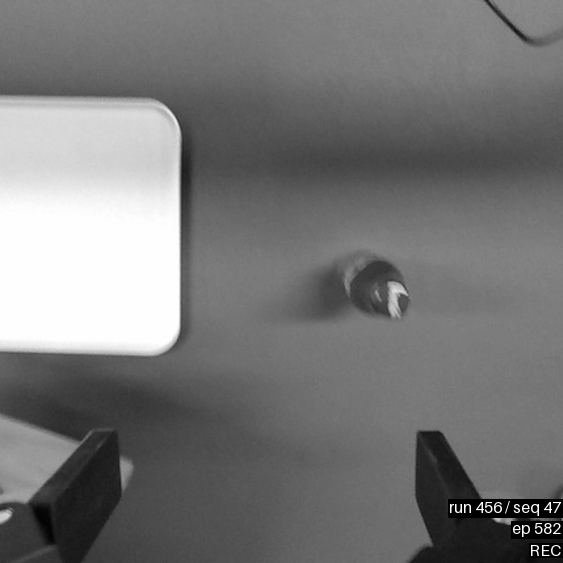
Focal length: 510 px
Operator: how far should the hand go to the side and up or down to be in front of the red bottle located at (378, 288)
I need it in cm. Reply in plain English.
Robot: The sideways and vertical offset from the gripper's axis to the red bottle located at (378, 288) is 7.2 centimetres to the right and 0.9 centimetres up.
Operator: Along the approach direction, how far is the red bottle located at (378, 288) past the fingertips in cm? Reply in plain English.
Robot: The forward distance from the fingertips along the tool axis to the red bottle located at (378, 288) is 22.4 centimetres.
